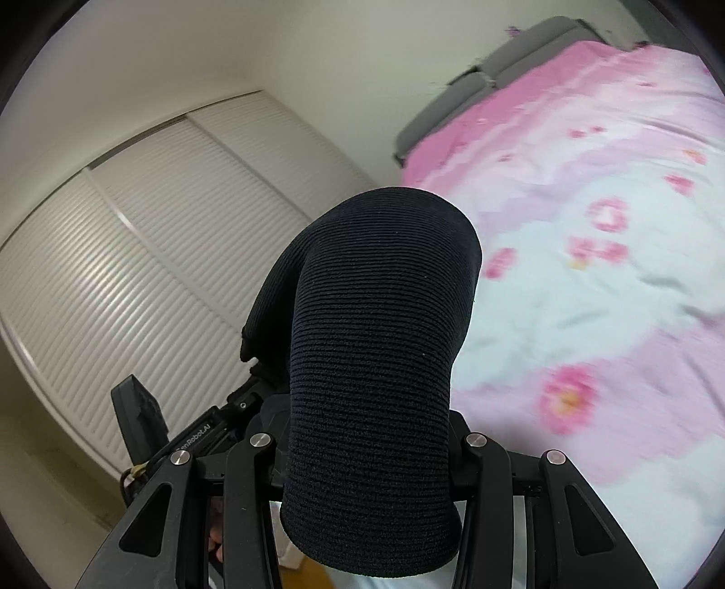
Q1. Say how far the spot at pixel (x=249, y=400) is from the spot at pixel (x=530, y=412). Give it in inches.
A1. Taking depth into account, the spot at pixel (x=249, y=400) and the spot at pixel (x=530, y=412) are 11.0 inches apart.

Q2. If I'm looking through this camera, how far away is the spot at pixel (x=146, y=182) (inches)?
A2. The spot at pixel (x=146, y=182) appears at a camera distance of 43.7 inches.

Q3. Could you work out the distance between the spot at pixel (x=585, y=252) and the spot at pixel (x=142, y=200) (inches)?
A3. The Euclidean distance from the spot at pixel (x=585, y=252) to the spot at pixel (x=142, y=200) measures 71.1 inches.

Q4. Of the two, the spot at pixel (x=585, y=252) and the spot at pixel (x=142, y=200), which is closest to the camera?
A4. From the camera's viewpoint, the closer of the spot at pixel (x=585, y=252) and the spot at pixel (x=142, y=200) is the spot at pixel (x=585, y=252).

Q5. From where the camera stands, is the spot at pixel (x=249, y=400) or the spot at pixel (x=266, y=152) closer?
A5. In this photo, of the spot at pixel (x=249, y=400) and the spot at pixel (x=266, y=152), the one closer to the camera is the spot at pixel (x=249, y=400).

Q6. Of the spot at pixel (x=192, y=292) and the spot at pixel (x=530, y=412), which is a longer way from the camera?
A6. Of the spot at pixel (x=192, y=292) and the spot at pixel (x=530, y=412), the more distant from the viewpoint is the spot at pixel (x=192, y=292).

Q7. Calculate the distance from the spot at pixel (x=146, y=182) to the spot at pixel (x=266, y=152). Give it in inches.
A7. The real-world distance between the spot at pixel (x=146, y=182) and the spot at pixel (x=266, y=152) is approximately 36.2 inches.

